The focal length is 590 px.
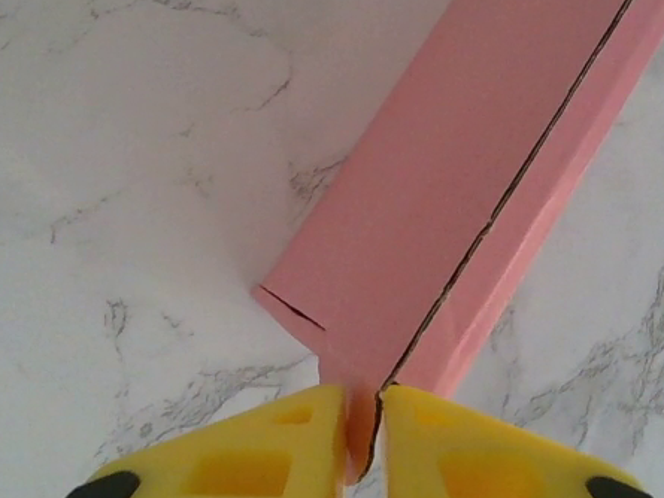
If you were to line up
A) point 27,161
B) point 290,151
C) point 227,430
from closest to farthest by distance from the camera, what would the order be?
point 227,430 < point 27,161 < point 290,151

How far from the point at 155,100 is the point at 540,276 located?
0.187 meters

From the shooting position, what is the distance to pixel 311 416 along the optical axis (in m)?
0.080

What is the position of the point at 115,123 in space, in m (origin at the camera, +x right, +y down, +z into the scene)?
(-0.078, -0.046, 0.214)

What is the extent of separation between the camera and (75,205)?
212 mm

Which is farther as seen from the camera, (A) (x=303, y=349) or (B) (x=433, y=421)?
(A) (x=303, y=349)

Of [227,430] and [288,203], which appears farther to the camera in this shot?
[288,203]

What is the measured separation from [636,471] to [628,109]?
7.44 inches

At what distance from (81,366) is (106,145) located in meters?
0.081

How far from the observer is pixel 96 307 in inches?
8.52

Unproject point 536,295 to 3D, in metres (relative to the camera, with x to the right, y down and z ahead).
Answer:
(0.097, 0.022, 0.274)

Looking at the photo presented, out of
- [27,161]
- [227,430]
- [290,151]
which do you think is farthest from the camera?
[290,151]

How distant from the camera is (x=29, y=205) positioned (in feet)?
0.680

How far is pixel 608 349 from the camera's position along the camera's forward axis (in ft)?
0.952

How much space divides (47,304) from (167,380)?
51 mm

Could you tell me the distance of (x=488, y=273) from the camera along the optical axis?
11.2cm

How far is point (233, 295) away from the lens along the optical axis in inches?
9.10

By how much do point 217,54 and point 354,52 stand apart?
0.184ft

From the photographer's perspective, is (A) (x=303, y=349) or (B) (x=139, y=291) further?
(A) (x=303, y=349)

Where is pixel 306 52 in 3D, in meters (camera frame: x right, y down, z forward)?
(-0.010, -0.079, 0.233)

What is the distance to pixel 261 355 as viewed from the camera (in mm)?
236

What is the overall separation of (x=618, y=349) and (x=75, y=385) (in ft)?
0.824

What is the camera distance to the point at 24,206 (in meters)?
0.207
